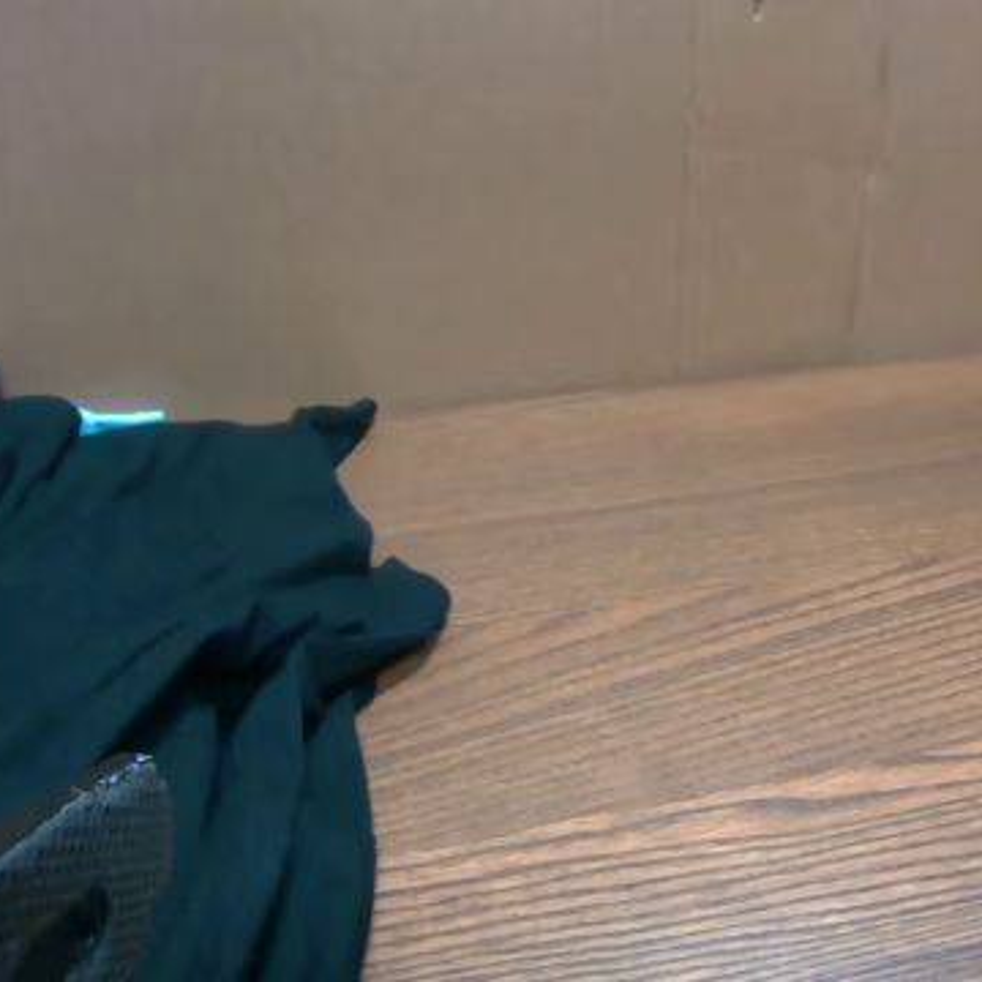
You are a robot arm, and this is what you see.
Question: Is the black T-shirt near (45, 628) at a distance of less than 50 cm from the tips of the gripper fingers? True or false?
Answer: True.

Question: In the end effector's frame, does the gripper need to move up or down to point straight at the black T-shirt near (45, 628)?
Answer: Down.

